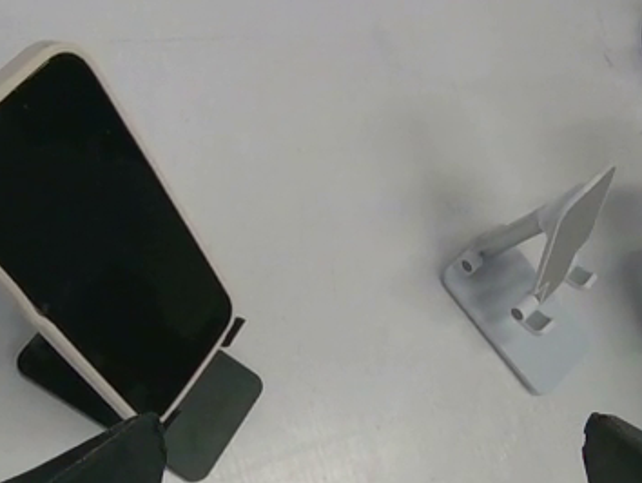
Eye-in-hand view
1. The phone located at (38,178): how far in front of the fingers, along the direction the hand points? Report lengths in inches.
It's 4.3 in.
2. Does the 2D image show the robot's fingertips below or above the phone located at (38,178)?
In the 2D image, the robot's fingertips are below the phone located at (38,178).
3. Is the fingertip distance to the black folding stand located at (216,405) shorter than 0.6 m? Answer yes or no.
yes
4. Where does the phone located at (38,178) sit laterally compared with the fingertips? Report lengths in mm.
Around 110 mm to the left.
